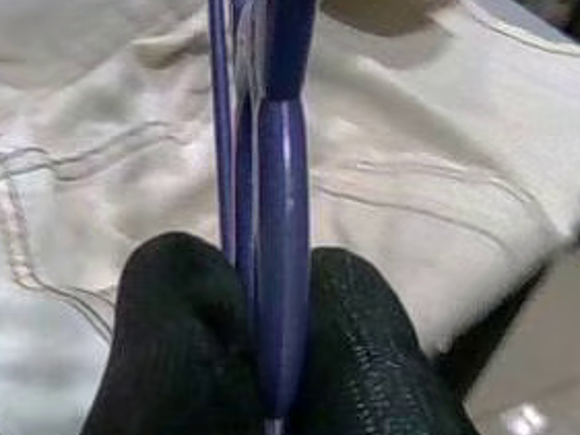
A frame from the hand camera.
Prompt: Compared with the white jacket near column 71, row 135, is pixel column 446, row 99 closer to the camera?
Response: no

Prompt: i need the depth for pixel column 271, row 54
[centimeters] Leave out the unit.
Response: 7.3

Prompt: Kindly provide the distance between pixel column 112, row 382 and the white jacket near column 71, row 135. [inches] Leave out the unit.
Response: 9.2

